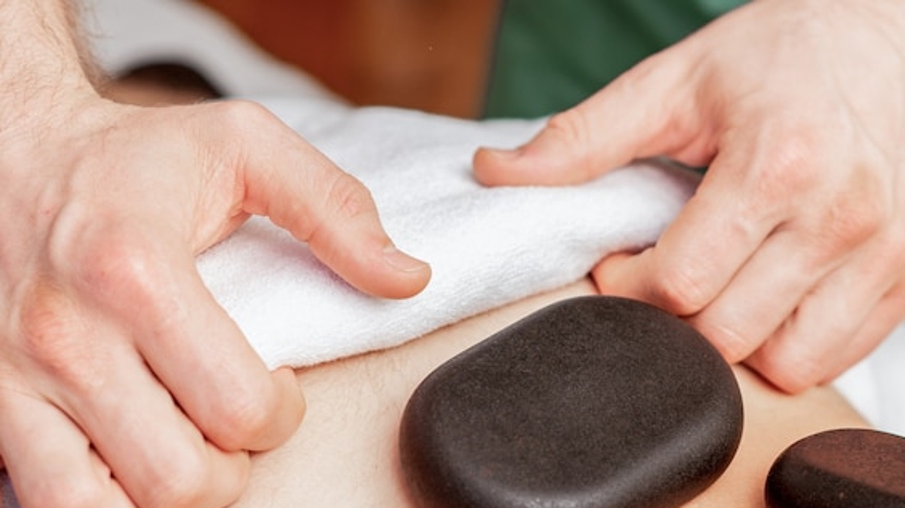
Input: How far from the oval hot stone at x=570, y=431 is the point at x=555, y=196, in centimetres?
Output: Approx. 12.2 cm
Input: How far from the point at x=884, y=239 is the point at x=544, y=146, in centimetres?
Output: Approx. 12.1 cm
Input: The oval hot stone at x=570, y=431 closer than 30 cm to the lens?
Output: No
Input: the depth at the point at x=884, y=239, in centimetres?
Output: Approx. 65.6 cm
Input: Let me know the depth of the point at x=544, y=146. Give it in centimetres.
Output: Approx. 64.4 cm
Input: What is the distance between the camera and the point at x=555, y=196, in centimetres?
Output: Approx. 62.9 cm
